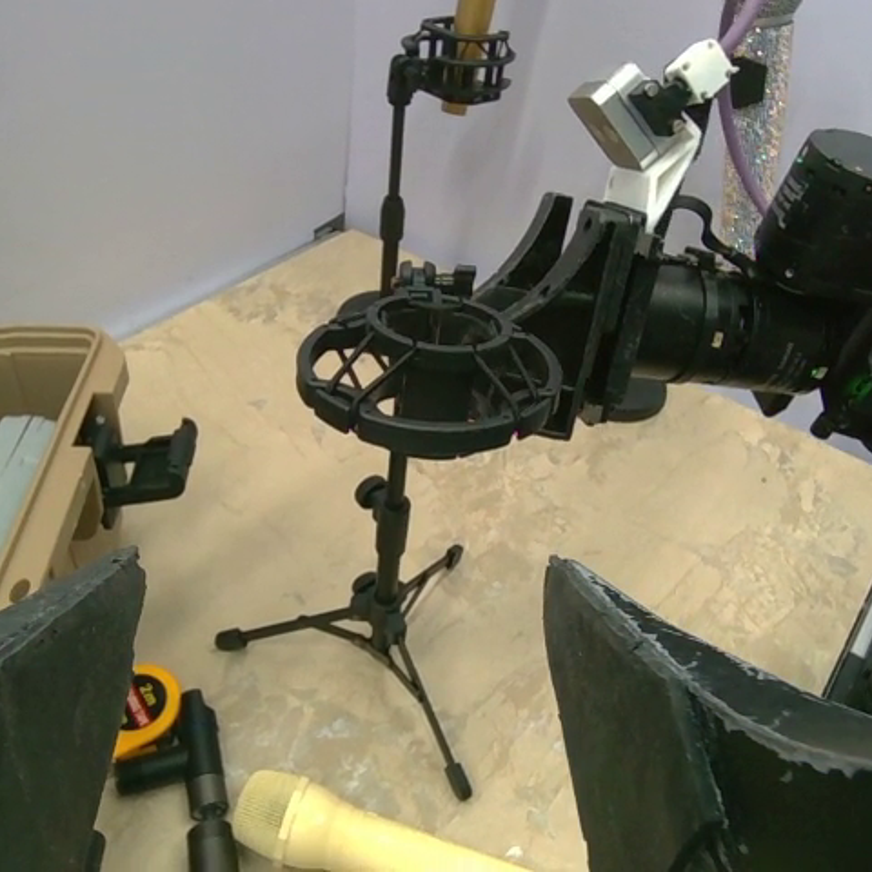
If the robot picked up the yellow tape measure, would it need to carry it left or right to reach the cream microphone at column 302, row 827?
Right

Is 2 centimeters forward too far, in the sense that the gripper's fingertips would go past the cream microphone?
No

